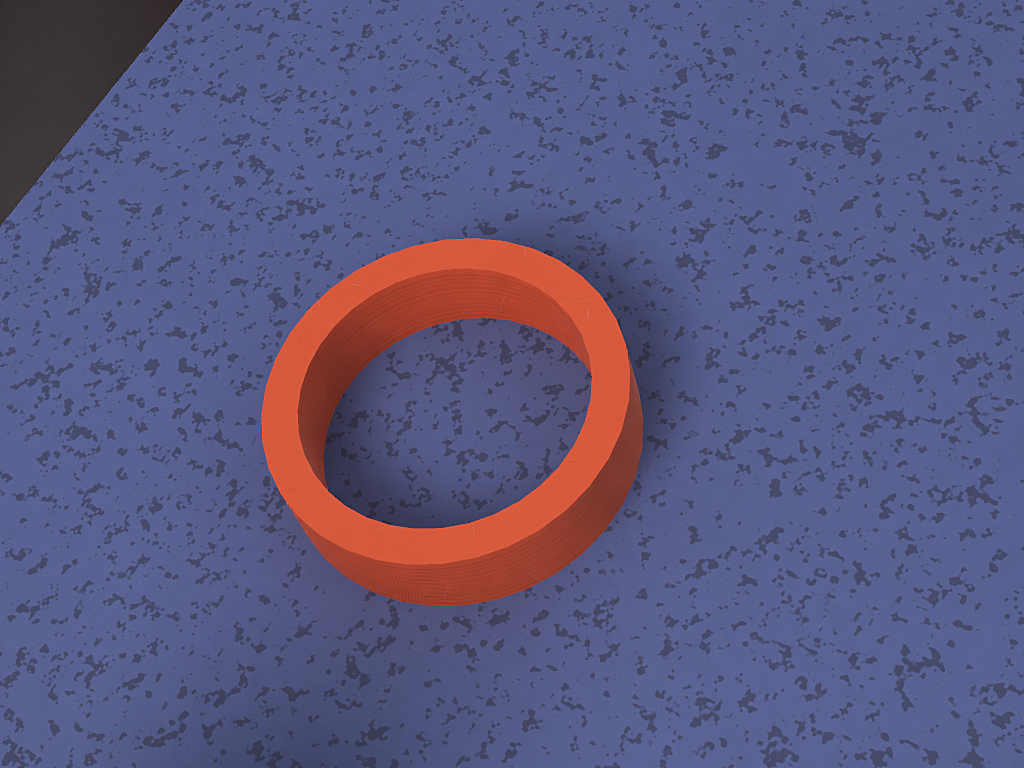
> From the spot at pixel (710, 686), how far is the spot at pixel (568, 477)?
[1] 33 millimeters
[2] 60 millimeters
2
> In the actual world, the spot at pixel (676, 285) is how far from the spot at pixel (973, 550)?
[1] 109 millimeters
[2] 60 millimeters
1
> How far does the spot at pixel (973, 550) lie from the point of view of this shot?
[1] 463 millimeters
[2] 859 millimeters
1
